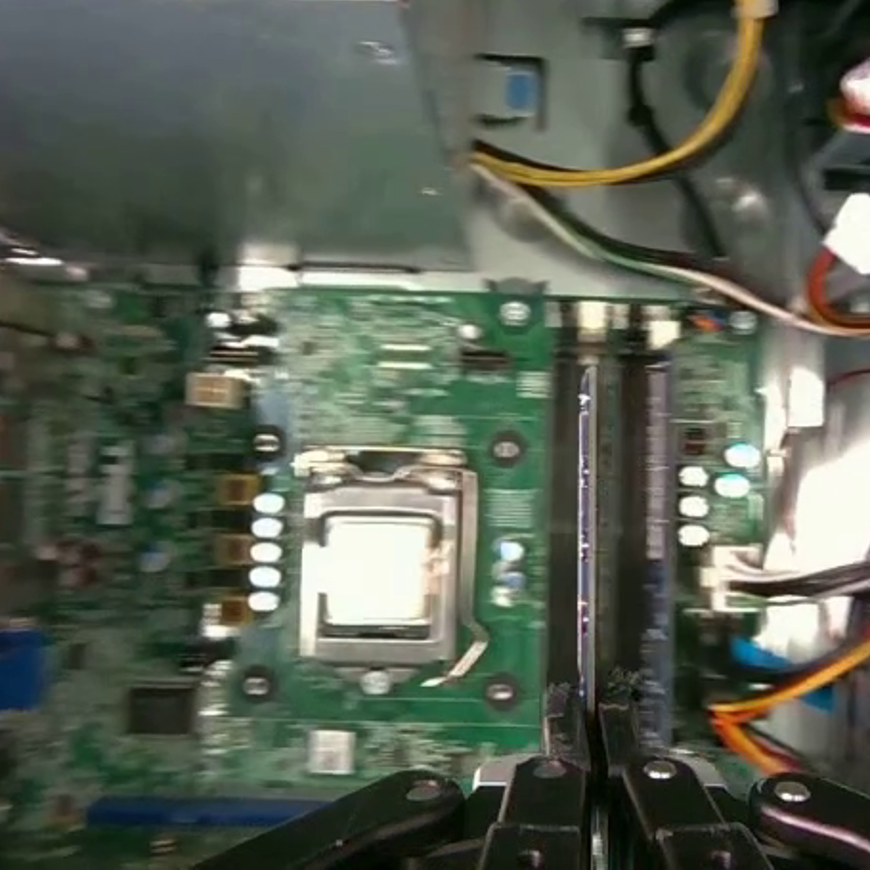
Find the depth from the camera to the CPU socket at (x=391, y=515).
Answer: The camera is 0.234 metres from the CPU socket at (x=391, y=515).
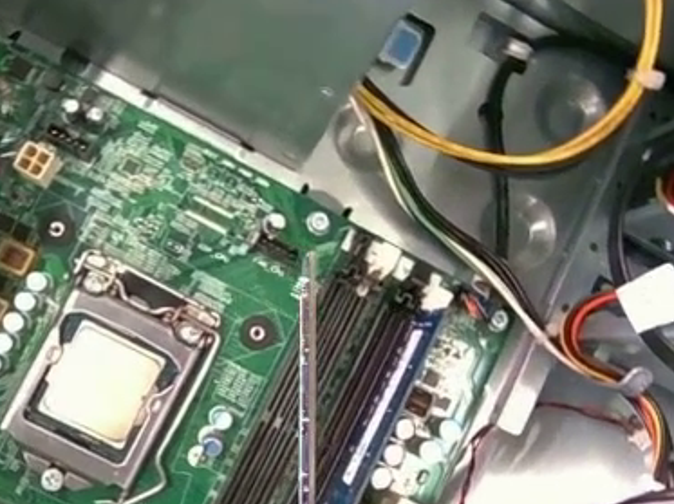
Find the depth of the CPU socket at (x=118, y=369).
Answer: The camera is 0.232 metres from the CPU socket at (x=118, y=369).
